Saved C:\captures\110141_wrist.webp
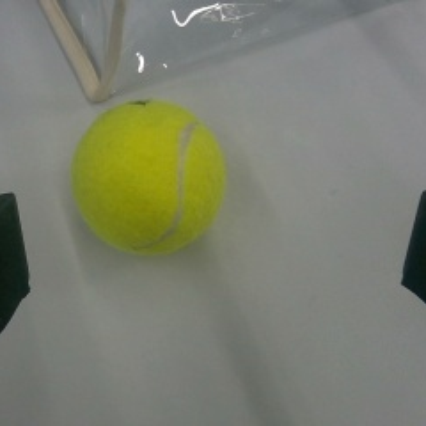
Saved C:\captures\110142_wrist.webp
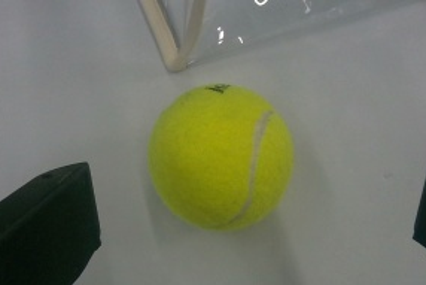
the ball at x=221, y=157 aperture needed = 62 millimetres
